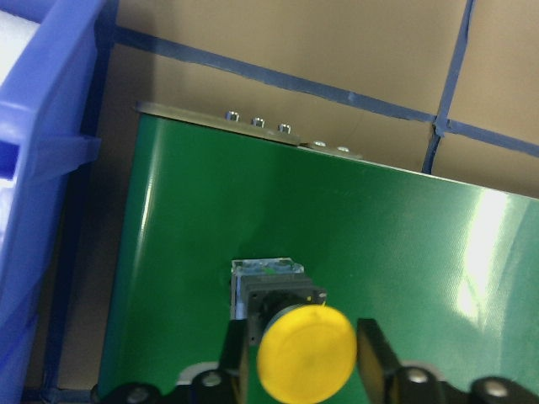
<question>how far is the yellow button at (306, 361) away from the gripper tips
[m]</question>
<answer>0.022 m</answer>
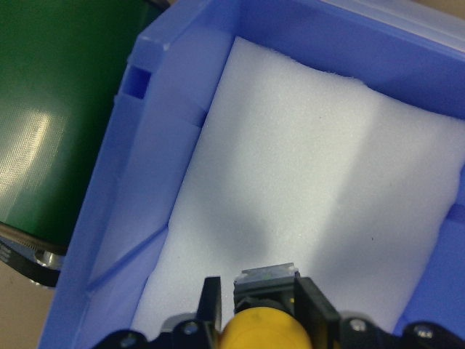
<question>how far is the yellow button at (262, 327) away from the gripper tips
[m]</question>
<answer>0.037 m</answer>
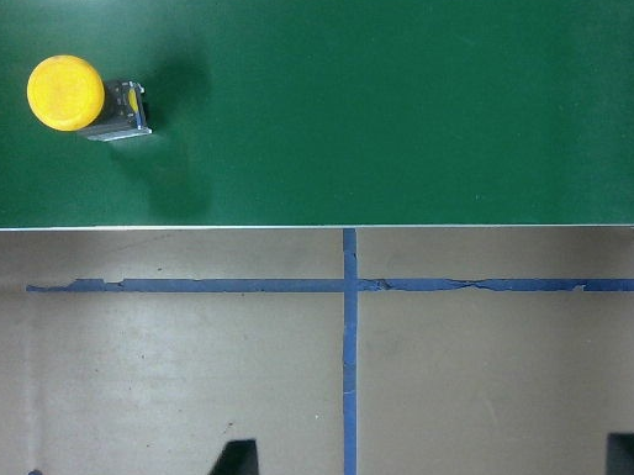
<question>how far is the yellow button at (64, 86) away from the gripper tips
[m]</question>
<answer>0.284 m</answer>
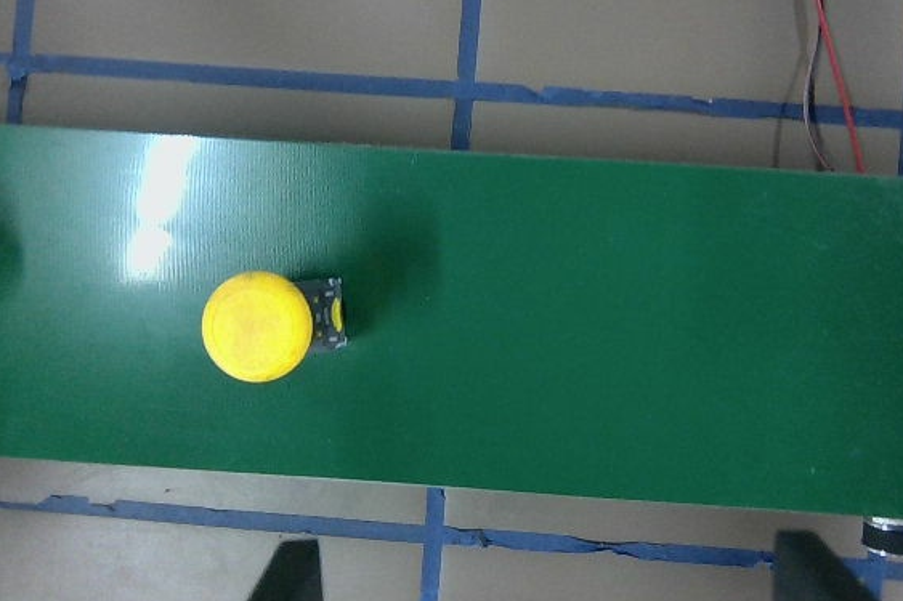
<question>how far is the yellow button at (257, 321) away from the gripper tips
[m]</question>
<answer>0.168 m</answer>
